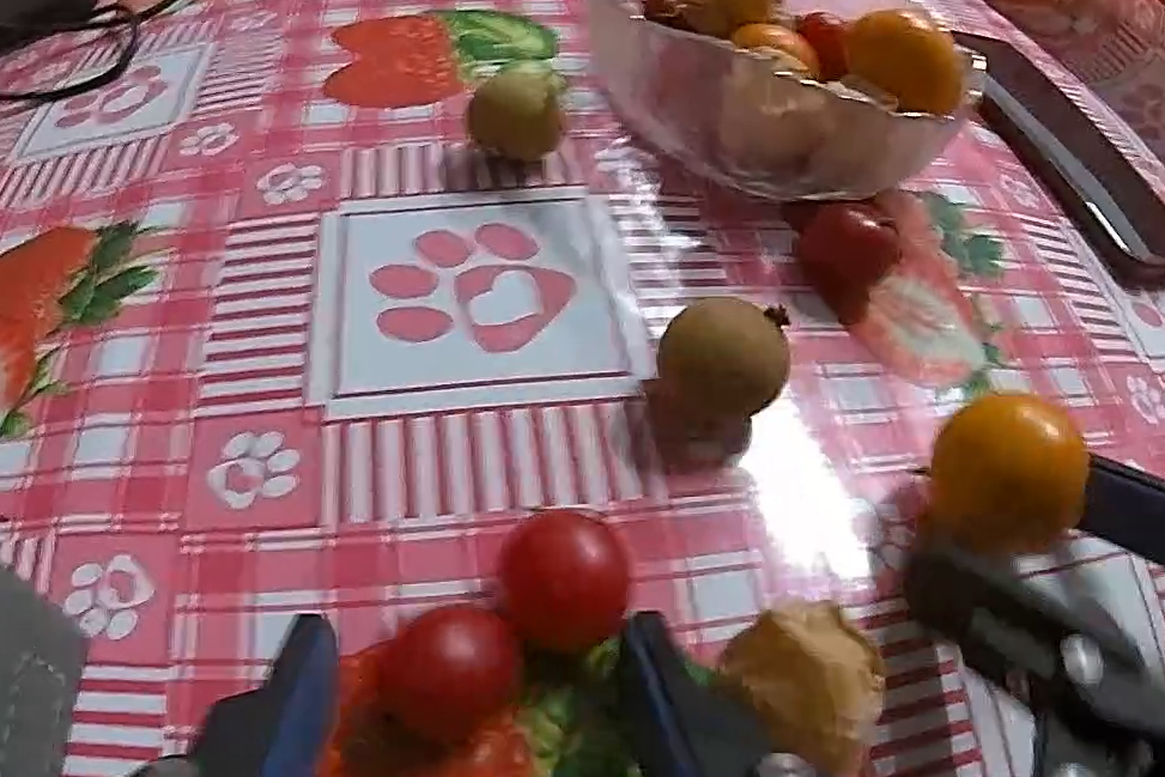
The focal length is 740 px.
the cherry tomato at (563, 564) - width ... 20 mm
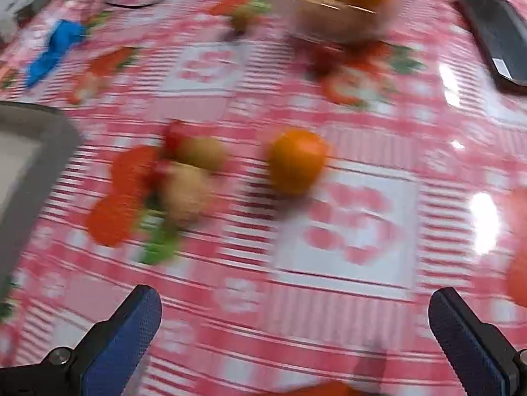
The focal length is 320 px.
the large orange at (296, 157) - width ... 27 mm
